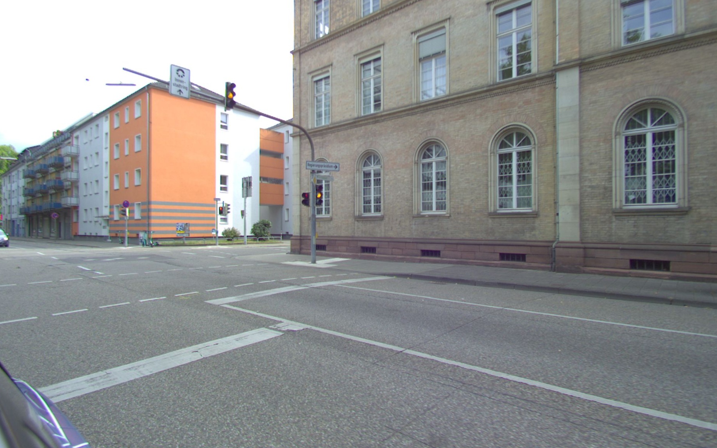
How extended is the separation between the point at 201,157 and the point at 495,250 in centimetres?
2798

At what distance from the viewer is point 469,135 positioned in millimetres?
13489

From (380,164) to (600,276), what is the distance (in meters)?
8.74

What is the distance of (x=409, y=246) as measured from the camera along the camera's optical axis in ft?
49.2

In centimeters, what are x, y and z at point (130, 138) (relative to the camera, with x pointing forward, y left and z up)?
(3291, 1963, 718)

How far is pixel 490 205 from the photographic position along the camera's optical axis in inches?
512

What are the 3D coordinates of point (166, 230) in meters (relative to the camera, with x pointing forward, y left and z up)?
(30.86, 15.45, -0.56)

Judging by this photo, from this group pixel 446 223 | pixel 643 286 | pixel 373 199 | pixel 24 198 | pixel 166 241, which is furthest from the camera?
pixel 24 198

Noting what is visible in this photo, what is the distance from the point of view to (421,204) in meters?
15.0

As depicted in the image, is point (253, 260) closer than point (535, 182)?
No

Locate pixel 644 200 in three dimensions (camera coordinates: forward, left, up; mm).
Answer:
(10737, -7924, 649)

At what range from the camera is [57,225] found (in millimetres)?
50036

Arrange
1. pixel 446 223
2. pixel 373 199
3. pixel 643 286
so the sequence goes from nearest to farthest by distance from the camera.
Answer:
pixel 643 286 → pixel 446 223 → pixel 373 199

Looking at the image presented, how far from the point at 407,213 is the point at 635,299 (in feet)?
27.4

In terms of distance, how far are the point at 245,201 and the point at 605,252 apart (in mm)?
31311

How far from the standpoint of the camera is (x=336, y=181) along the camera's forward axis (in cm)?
1767

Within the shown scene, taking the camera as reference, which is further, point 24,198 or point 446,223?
point 24,198

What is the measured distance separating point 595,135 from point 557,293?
16.2ft

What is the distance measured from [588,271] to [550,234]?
154 centimetres

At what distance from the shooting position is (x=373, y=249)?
16.6 metres

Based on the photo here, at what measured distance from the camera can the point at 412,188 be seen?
49.5 ft

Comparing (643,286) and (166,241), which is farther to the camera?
(166,241)

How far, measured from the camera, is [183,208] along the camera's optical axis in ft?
105
